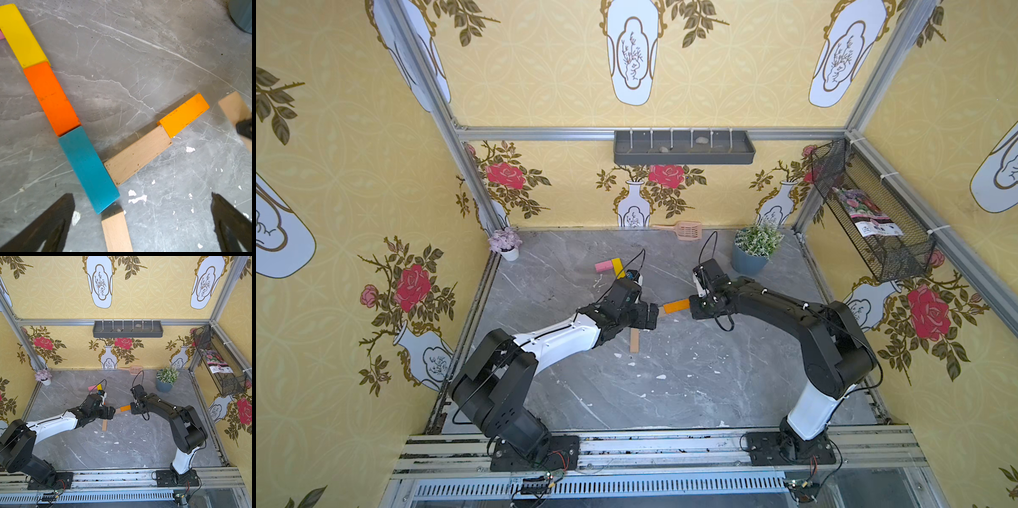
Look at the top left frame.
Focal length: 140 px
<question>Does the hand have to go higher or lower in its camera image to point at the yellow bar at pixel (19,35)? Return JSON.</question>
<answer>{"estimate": "up"}</answer>
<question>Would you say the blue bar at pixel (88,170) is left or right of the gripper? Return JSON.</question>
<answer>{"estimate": "left"}</answer>
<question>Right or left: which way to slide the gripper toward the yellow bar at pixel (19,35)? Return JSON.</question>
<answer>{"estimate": "left"}</answer>
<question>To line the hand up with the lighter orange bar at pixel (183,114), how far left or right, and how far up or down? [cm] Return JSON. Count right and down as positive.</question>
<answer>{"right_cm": 6.4, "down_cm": -0.4}</answer>
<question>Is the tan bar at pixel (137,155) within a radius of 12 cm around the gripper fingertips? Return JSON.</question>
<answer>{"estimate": true}</answer>
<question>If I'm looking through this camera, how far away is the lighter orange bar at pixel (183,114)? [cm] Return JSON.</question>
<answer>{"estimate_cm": 20.7}</answer>
